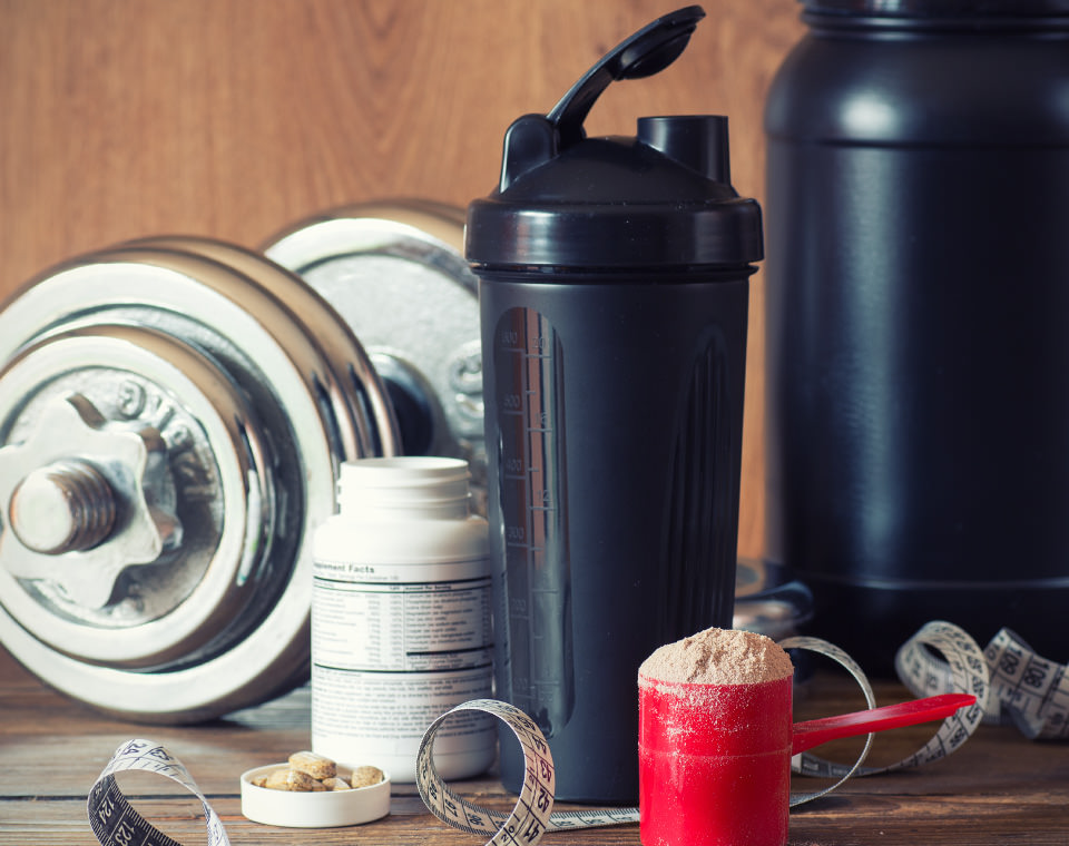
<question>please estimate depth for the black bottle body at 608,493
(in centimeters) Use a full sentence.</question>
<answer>The depth of the black bottle body at 608,493 is 73 cm.</answer>
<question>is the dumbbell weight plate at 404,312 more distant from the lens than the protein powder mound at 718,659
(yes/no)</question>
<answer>yes</answer>
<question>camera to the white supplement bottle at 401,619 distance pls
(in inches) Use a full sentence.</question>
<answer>The range from the camera to the white supplement bottle at 401,619 is 30 in.</answer>
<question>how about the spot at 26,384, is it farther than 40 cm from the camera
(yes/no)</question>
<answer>yes</answer>
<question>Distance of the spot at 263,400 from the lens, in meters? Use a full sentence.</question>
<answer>The distance from the camera to the spot at 263,400 is 0.83 m.</answer>
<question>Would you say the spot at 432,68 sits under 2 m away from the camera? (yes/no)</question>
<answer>yes</answer>
